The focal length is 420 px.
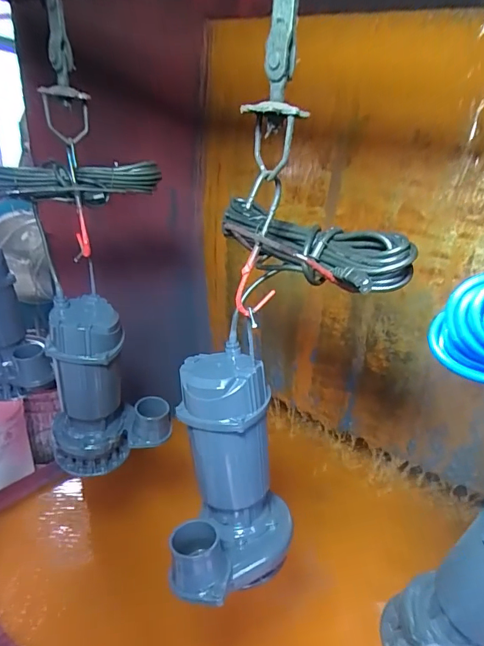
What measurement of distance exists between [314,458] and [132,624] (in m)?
0.89

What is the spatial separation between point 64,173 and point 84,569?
105.9cm

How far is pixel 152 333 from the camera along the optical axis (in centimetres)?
184.8

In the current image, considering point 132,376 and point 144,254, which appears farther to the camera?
point 132,376

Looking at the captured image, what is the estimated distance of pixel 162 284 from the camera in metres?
1.73

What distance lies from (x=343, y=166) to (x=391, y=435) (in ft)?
2.95

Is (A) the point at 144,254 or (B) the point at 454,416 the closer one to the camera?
(B) the point at 454,416

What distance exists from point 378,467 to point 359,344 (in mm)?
547

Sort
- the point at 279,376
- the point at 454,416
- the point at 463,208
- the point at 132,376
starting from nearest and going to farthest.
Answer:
the point at 463,208 < the point at 454,416 < the point at 279,376 < the point at 132,376

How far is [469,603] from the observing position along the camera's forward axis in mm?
494

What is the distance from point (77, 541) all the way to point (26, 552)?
14.0 cm

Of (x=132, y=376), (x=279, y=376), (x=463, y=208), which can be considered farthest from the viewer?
(x=132, y=376)

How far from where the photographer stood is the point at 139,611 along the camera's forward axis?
105.5cm

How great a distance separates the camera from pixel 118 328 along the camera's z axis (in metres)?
0.81

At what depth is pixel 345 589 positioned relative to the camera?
108.9 centimetres

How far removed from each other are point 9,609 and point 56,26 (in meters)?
1.29

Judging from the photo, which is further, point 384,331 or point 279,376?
point 279,376

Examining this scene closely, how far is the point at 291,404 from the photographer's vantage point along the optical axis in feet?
5.22

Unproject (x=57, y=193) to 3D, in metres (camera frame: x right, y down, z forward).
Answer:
(-0.313, -0.218, 0.789)

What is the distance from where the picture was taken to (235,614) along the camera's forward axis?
1.06 metres

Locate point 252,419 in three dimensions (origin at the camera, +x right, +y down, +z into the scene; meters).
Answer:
(0.017, 0.143, 0.610)

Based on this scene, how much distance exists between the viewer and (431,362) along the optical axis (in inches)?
47.63

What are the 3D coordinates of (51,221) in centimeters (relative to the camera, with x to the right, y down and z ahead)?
(-46.8, -24.5, 113.4)
